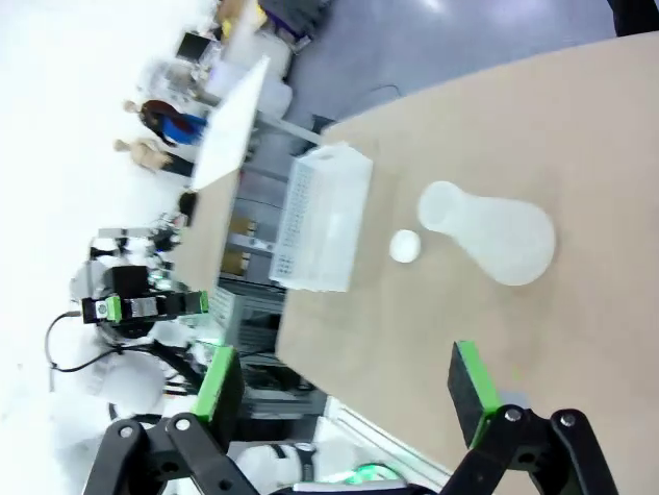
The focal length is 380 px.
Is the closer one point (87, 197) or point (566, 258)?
point (566, 258)

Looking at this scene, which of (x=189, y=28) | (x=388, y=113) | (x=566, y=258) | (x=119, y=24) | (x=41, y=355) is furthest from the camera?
(x=189, y=28)

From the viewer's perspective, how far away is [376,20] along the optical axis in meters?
2.59

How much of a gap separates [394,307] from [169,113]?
362.9 cm

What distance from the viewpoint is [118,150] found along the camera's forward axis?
331.3 centimetres

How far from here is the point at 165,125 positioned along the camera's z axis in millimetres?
3482

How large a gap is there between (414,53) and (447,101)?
1821 millimetres

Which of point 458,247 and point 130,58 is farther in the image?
point 130,58

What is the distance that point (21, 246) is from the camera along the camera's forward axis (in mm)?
2793

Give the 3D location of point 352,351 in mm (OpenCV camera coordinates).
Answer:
(41, 186, 660)

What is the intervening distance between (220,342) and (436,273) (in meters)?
1.40

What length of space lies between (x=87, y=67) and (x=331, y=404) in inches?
156.51

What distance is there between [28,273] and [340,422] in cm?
354.4

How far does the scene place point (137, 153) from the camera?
3421mm

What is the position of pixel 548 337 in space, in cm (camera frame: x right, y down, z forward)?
(24.6, 10.0, 37.0)

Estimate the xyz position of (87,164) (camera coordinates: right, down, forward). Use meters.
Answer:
(-2.371, -0.829, 3.148)

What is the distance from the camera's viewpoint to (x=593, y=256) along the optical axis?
34.3 centimetres

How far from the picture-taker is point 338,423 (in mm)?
854

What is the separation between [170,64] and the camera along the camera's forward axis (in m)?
3.53

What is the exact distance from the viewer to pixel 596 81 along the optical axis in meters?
0.36

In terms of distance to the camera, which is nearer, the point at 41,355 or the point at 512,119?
the point at 512,119

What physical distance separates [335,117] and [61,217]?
273.3 centimetres

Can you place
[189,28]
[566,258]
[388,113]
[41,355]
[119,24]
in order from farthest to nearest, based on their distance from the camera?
[189,28]
[119,24]
[41,355]
[388,113]
[566,258]
